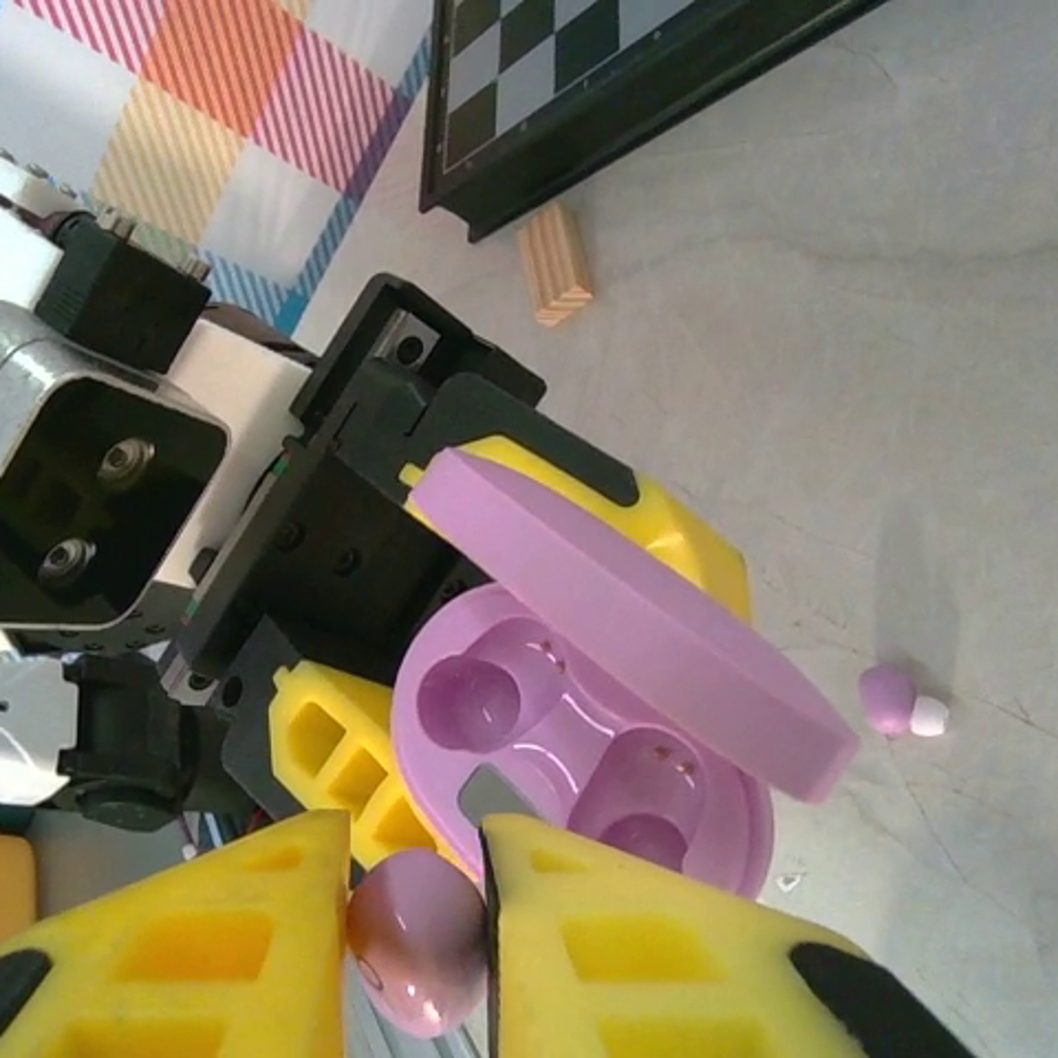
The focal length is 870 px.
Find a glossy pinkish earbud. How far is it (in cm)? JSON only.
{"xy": [415, 966], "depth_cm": 8.4}
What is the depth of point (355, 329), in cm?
16.8
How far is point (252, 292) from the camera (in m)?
0.705
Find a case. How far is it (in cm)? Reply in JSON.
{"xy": [591, 759], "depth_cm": 11.8}
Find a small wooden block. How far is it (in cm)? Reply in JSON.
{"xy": [556, 265], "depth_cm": 43.7}
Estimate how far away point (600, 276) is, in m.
0.431
